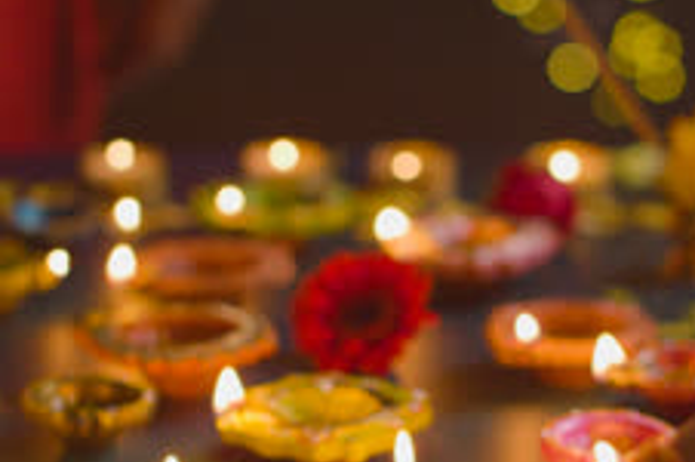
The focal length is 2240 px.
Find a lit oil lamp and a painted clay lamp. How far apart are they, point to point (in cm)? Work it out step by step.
Lit oil lamp: at (564, 337), depth ~ 110.5 cm
Painted clay lamp: at (318, 417), depth ~ 95.8 cm
Difference across the image ~ 12.1 cm
Depth difference = 110.5 - 95.8 = 14.7 cm
Straight-line distance = sqrt(difference across the image**2 + depth difference**2) = sqrt(12.1**2 + 14.7**2) = 19.0 cm
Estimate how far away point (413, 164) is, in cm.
145.9
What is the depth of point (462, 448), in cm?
96.9
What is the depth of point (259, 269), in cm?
119.4
